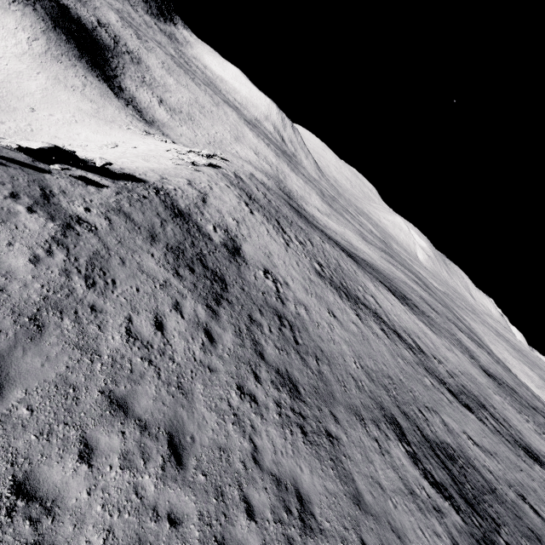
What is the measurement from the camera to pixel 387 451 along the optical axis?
12.1 metres

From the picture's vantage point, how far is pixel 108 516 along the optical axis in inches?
204

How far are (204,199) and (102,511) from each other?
63.0 feet

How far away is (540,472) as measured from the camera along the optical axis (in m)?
22.6

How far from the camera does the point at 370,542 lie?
8.19 metres

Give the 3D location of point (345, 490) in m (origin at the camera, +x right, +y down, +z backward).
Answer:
(2.44, 7.30, -9.14)

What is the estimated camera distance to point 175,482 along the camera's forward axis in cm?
625

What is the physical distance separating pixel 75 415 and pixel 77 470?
110 centimetres

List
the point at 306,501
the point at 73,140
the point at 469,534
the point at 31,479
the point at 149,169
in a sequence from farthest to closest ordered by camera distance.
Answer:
the point at 73,140 > the point at 149,169 > the point at 469,534 > the point at 306,501 > the point at 31,479

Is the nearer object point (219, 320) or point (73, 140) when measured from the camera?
point (219, 320)

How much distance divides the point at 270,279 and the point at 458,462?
14.9m

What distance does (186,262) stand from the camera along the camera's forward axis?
13.1 metres

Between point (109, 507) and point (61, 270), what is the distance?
21.7 feet

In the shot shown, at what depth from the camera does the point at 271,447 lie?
28.2ft

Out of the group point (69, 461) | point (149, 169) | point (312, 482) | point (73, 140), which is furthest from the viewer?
point (73, 140)

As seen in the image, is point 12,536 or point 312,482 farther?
point 312,482

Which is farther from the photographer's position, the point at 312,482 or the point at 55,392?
the point at 312,482

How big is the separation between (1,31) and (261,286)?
252 feet

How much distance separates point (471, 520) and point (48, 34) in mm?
94836

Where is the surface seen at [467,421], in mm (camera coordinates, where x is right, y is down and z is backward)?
(15274, 11613, -21297)

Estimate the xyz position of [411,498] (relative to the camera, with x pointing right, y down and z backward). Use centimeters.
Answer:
(550, 893, -1077)

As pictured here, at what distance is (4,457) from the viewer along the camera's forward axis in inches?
193

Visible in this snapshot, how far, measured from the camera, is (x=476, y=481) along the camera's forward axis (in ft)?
48.5
